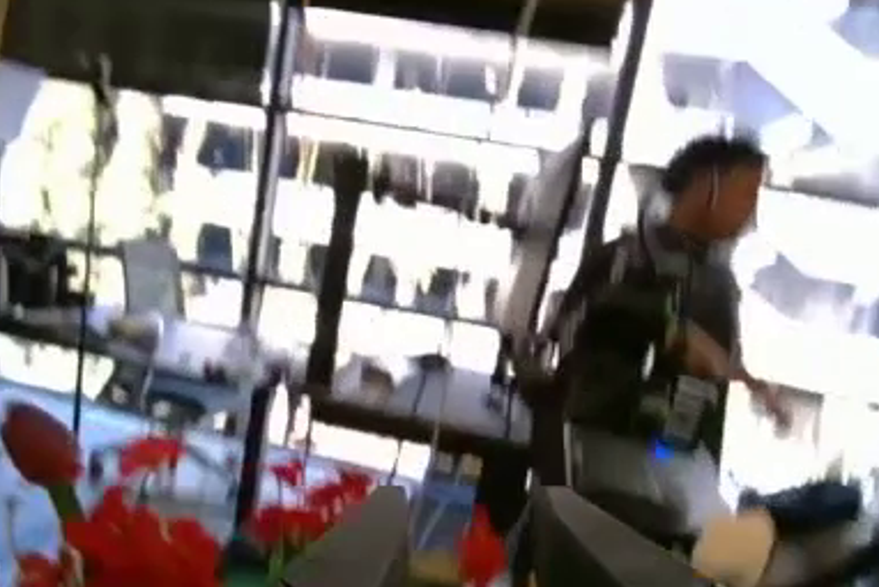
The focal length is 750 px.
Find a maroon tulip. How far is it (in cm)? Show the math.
Pixel: (42, 450)
Opposite edges: (18, 468), (62, 424)
Apparent span = √((62 - 18)² + (468 - 424)²) = 62 px
Actual span ≈ 3.0 cm
Depth = focal length · actual span / apparent span = 750 · 3.0 / 62 = 36.3 cm
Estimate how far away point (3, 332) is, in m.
2.206
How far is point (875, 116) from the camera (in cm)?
304.1
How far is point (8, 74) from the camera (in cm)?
316.8
